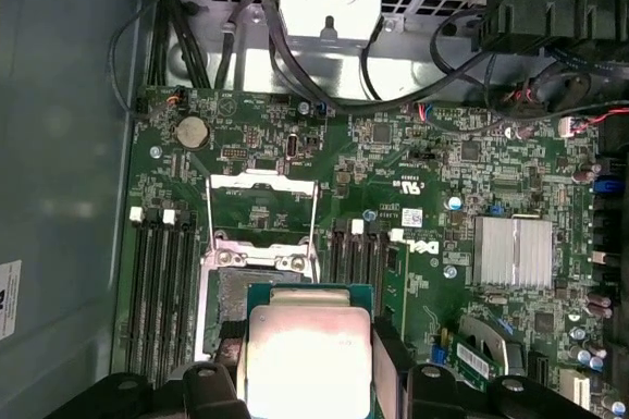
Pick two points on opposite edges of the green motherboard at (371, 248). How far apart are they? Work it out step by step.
Actual size ≈ 29.9 cm
Edges: (124, 232), (589, 263)
Size in pixels = √((589 - 124)² + (263 - 232)²) = 466 px
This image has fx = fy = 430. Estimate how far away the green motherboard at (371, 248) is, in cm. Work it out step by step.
Depth = focal length · actual size / size in pixels = 430 · 29.9 / 466 = 27.6 cm
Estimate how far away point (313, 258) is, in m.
0.27
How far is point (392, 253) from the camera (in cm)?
26.2
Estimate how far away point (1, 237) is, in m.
0.16
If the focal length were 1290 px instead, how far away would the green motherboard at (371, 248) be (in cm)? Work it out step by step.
Depth = focal length · actual size / size in pixels = 1290 · 29.9 / 466 = 82.8 cm
